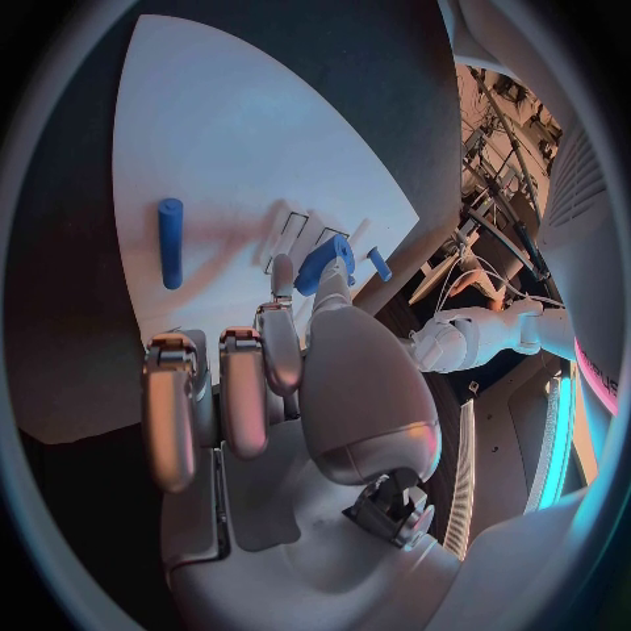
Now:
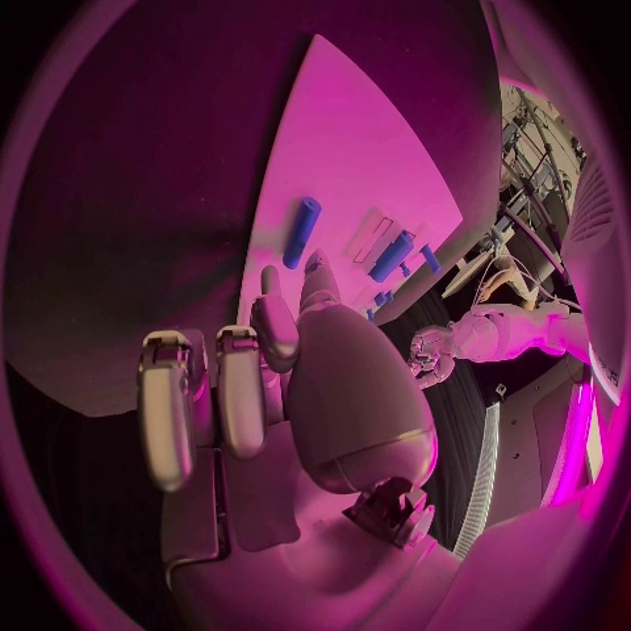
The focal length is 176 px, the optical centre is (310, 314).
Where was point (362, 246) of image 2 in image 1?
[271, 253]
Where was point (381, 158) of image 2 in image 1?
[271, 132]
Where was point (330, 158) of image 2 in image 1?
[189, 145]
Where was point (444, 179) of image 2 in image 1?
[386, 164]
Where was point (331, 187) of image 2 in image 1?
[203, 181]
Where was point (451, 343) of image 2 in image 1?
[413, 355]
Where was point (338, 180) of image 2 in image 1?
[210, 171]
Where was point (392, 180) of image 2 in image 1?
[298, 162]
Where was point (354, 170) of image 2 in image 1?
[230, 153]
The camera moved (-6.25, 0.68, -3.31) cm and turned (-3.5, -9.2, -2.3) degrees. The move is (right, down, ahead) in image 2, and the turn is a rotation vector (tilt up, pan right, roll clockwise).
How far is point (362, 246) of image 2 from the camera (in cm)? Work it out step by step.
In image 1: (271, 253)
Lens distortion: too large to triangulate
Depth by eye ≈ 17.8 cm
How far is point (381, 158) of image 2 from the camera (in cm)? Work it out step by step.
In image 1: (271, 132)
Lens distortion: too large to triangulate
Depth by eye ≈ 11.2 cm
